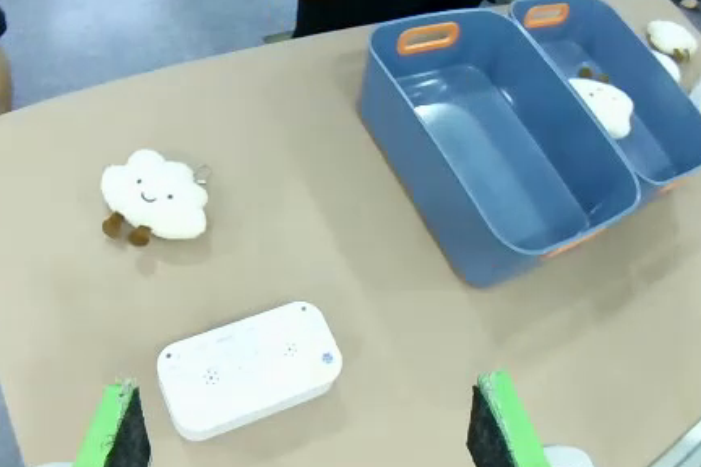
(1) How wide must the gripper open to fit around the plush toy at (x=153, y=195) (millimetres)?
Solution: 92
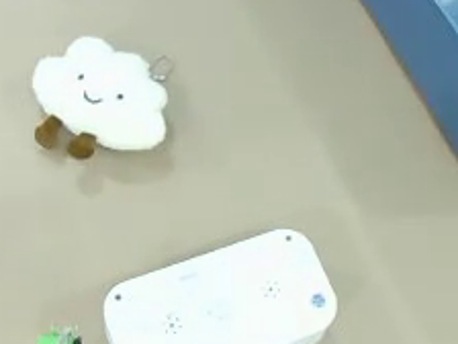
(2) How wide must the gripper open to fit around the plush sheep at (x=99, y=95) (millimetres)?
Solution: 92
